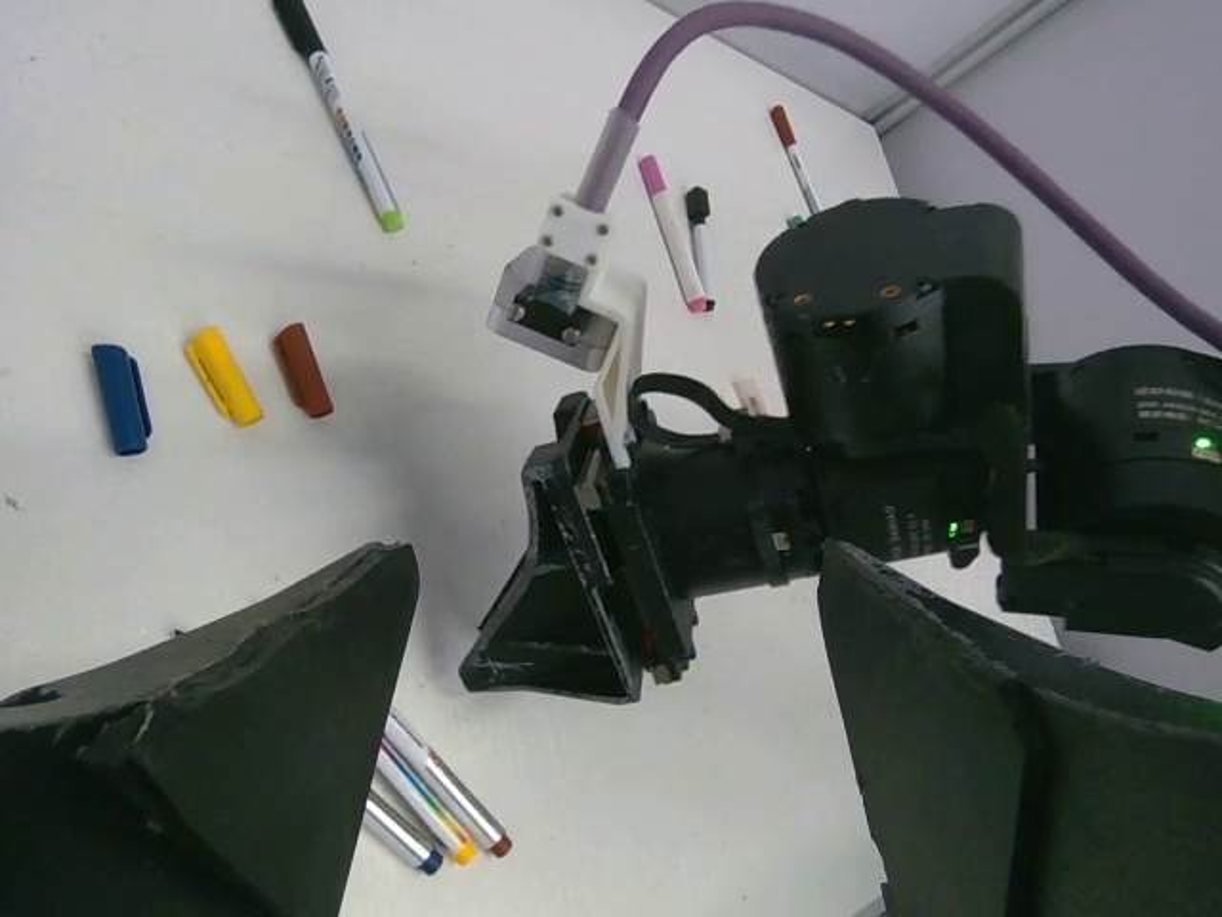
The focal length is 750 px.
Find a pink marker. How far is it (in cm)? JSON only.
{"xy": [673, 228], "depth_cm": 53.6}
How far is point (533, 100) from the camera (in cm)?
49.5
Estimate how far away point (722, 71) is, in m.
0.677
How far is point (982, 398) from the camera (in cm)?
20.5
